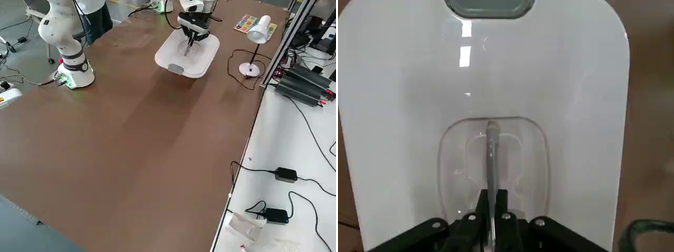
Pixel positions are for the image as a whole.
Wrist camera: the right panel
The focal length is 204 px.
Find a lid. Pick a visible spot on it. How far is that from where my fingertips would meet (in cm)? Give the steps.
Where the fingertips would meet: at (495, 197), depth ≈ 15.6 cm
Lid: at (558, 104), depth ≈ 16.2 cm
Forward = object depth − fingertip depth = 16.2 − 15.6 = 0.6 cm
Right of the fingertips ≈ 5.0 cm
Down from the fingertips ≈ -7.2 cm
Distance = √(forward² + right² + down²) = √(0.6² + 5.0² + (-7.2)²) = 8.8 cm
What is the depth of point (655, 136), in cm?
54.4
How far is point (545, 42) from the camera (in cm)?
15.1
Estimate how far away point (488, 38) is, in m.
0.146
